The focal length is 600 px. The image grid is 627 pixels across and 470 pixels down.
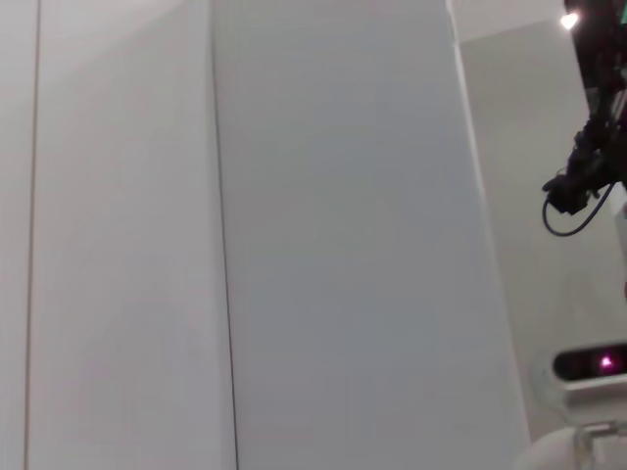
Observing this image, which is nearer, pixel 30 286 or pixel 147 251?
pixel 30 286

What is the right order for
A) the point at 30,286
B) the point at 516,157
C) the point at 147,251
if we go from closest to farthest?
1. the point at 30,286
2. the point at 147,251
3. the point at 516,157

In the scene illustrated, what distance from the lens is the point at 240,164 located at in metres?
0.825

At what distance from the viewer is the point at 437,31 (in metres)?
0.732

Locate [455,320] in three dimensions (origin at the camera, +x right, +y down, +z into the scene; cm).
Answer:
(17.2, 9.7, 69.7)

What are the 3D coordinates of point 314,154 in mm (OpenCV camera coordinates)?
(11, -110, 784)

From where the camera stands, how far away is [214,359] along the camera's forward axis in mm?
777

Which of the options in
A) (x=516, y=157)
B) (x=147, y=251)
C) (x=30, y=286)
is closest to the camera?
(x=30, y=286)

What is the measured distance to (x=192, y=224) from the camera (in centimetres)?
78.8

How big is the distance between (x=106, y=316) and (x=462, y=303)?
39.5 cm

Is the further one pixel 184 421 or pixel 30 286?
pixel 184 421

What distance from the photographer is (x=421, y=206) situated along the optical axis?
0.725 m

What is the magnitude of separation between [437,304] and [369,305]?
81 mm

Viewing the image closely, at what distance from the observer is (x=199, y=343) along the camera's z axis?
0.756 metres

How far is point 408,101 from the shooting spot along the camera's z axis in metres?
0.755

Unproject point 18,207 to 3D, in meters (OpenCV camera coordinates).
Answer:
(-0.258, -0.027, 0.540)

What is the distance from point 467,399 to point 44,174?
510 millimetres

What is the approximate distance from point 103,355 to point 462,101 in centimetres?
49.3

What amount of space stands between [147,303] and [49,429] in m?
0.186

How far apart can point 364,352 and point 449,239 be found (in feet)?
0.560

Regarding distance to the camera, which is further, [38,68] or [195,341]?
[195,341]

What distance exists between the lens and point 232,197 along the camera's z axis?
2.688 ft

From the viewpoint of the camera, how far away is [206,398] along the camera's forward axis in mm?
751
